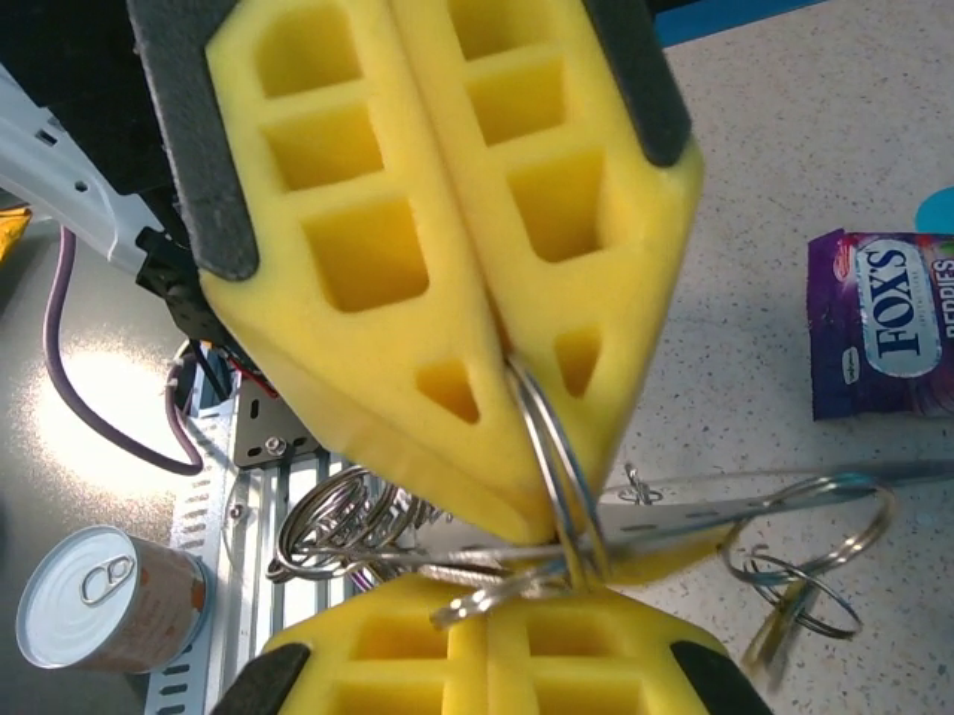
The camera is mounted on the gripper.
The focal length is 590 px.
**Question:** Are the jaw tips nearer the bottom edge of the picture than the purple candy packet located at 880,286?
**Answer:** Yes.

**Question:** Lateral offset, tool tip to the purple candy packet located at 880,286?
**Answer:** The side-to-side move that centers the gripper on the purple candy packet located at 880,286 is 23.8 centimeters to the right.

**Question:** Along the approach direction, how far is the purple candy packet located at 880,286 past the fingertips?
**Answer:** Looking down the gripper's axis, the fingertips are behind the purple candy packet located at 880,286 by 26.5 centimeters.

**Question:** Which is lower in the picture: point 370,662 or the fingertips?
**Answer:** In the picture, point 370,662 appears lower than the fingertips.

